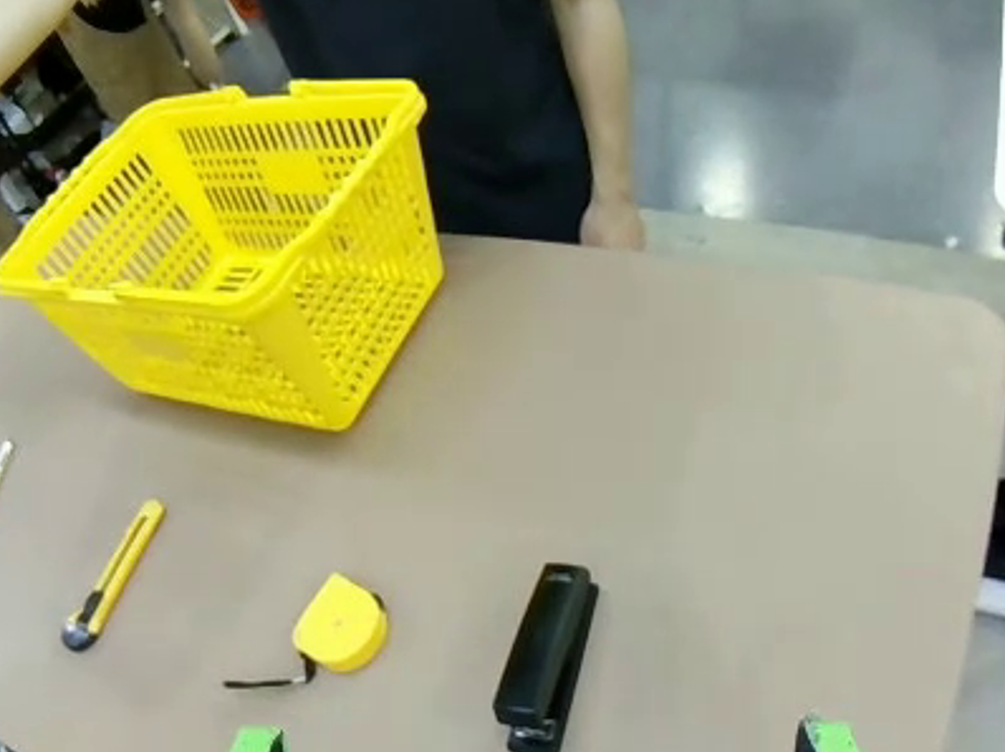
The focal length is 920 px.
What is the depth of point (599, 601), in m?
0.589
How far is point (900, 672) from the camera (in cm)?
51.0
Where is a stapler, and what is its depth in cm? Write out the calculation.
Pixel: (546, 659)
Endpoints: (511, 651), (579, 668)
Size in pixels = √((579 - 511)² + (668 - 651)²) = 70 px
Actual size ≈ 4.2 cm
Depth = focal length × actual size / size in pixels = 920 × 4.2 / 70 = 55.2 cm
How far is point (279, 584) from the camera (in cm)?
66.3
